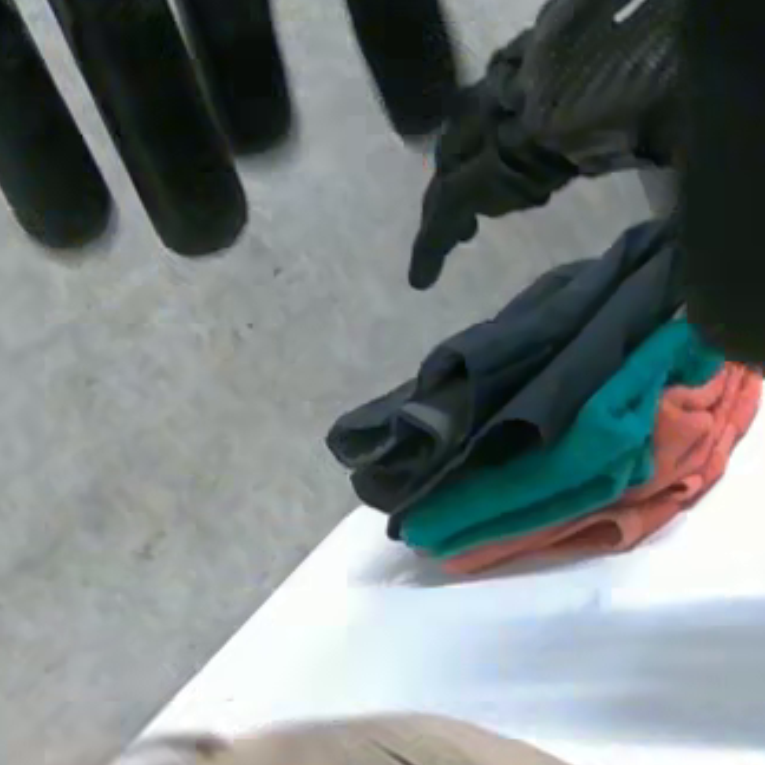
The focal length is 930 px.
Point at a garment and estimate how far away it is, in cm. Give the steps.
Pixel: (497, 393)
Edges: (487, 321), (563, 433)
Size in pixels = √((563 − 487)² + (433 − 321)²) = 135 px
Actual size ≈ 7.6 cm
Distance = focal length × actual size / size in pixels = 930 × 7.6 / 135 = 52.4 cm
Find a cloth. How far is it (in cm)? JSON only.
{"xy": [702, 421], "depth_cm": 55.2}
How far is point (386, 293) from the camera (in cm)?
108.3
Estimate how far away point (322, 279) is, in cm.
102.2
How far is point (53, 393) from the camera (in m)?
0.766
